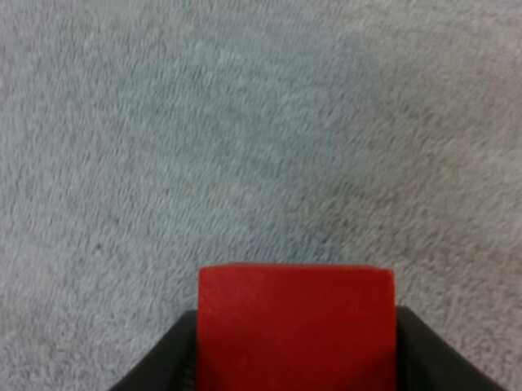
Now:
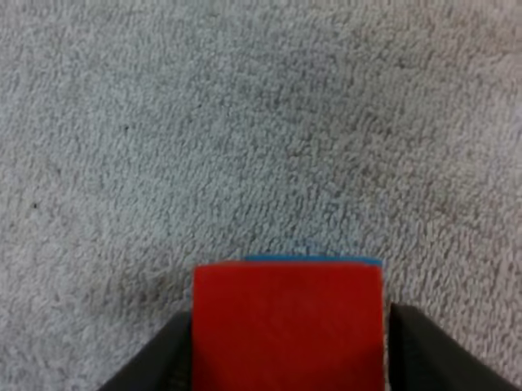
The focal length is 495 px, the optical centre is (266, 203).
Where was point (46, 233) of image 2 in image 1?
[106, 267]
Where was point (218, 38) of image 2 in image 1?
[235, 126]
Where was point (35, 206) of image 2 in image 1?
[99, 247]
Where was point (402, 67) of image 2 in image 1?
[369, 148]
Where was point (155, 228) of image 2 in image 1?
[185, 265]
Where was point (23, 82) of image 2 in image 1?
[94, 157]
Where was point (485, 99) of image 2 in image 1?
[431, 173]
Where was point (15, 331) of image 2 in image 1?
[80, 341]
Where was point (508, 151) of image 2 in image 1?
[449, 211]
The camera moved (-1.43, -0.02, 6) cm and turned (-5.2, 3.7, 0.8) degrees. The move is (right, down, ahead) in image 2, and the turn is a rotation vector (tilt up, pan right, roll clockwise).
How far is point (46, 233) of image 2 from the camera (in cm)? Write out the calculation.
Same point in image 1: (106, 267)
Lens distortion: small
With the camera's turn undone = (106, 267) rotated by (5.2, -3.7, -0.8) degrees = (72, 225)
Parallax in x = 72 - 46 = 26 px
Pixels from centre = 72 - 266 = -194 px
Depth = (focal length × move right - pixels from centre × move ahead) / parallax = (495 × (-1.43) - (-194) × 6) / 26 = (-707.85 - (-1164)) / 26 = 456.15 / 26 = 17.5 cm
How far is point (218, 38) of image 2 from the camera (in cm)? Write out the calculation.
Same point in image 1: (235, 126)
Lens distortion: small
With the camera's turn undone = (235, 126) rotated by (5.2, -3.7, -0.8) degrees = (200, 79)
Parallax in y = 79 - 38 = 41 px
Pixels from centre = 79 - 203 = -124 px
Depth = (focal length × move down - pixels from centre × move ahead) / parallax = (495 × (-0.02) - (-124) × 6) / 41 = (-9.9 - (-744)) / 41 = 734.1 / 41 = 17.9 cm
